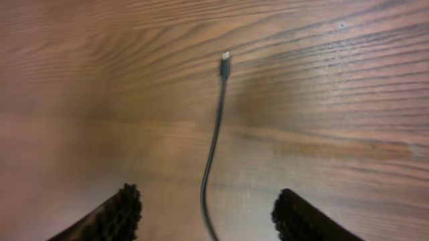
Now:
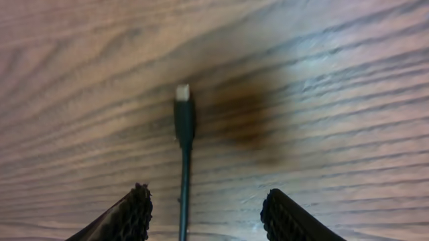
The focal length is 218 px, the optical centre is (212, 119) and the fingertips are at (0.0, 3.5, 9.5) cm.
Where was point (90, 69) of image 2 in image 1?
[179, 42]
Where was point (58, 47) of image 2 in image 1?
[165, 30]
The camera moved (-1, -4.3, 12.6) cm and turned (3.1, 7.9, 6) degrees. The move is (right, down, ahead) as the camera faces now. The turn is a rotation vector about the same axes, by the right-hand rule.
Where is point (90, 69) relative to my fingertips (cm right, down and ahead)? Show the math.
Match in image 1: (179, 42)
Lens distortion: small
With the camera's turn undone = (179, 42) rotated by (-3.1, -7.9, -6) degrees = (141, 58)
Disparity in x = 141 - 90 = 51 px
Pixels from centre = 141 - 212 = -71 px
Depth = (focal length * move right - pixels from centre * move ahead) / disparity = (218 * (-1) - (-71) * 12.6) / 51 = (-218 - (-894.6)) / 51 = 676.6 / 51 = 13.3 cm
Right of the camera = (x - centre x) * depth / focal length = (90 - 212) * 13.3 / 218 = -7.4 cm
Down from the camera = (y - centre y) * depth / focal length = (69 - 119) * 13.3 / 218 = -3.1 cm
Offset = (right, down, depth) - fingertips = (-7.4, -3.1, 13.3) - (0.0, 3.5, 9.5) = (-7.4, -6.6, 3.8) cm
Between the fingers? no
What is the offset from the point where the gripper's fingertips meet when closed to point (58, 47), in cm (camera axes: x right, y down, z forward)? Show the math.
Match in image 1: (165, 30)
Lens distortion: small
With the camera's turn undone = (165, 30) rotated by (-3.1, -7.9, -6) degrees = (125, 47)
Disparity in x = 125 - 58 = 67 px
Pixels from centre = 125 - 212 = -87 px
Depth = (focal length * move right - pixels from centre * move ahead) / disparity = (218 * (-1) - (-87) * 12.6) / 67 = (-218 - (-1096.2)) / 67 = 878.2 / 67 = 13.1 cm
Right of the camera = (x - centre x) * depth / focal length = (58 - 212) * 13.1 / 218 = -9.3 cm
Down from the camera = (y - centre y) * depth / focal length = (47 - 119) * 13.1 / 218 = -4.3 cm
Offset = (right, down, depth) - fingertips = (-9.3, -4.3, 13.1) - (0.0, 3.5, 9.5) = (-9.3, -7.8, 3.6) cm
Between the fingers? no
